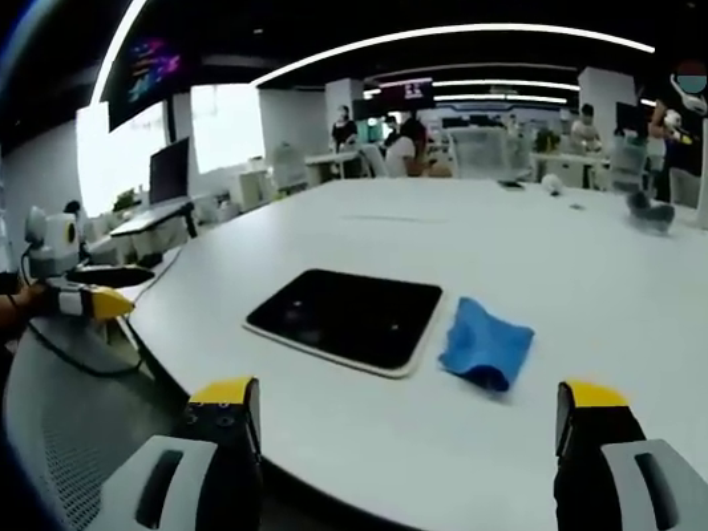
Let me check the distance from the spot at pixel (492, 486) to the spot at pixel (458, 175). Measure in millimeters.
2080 mm
Is the spot at pixel (492, 486) nearer to the camera than the cloth at (486, 344), or the other way round?
the spot at pixel (492, 486)
What's the depth to the spot at pixel (553, 158) (millimeters)?
2157 mm
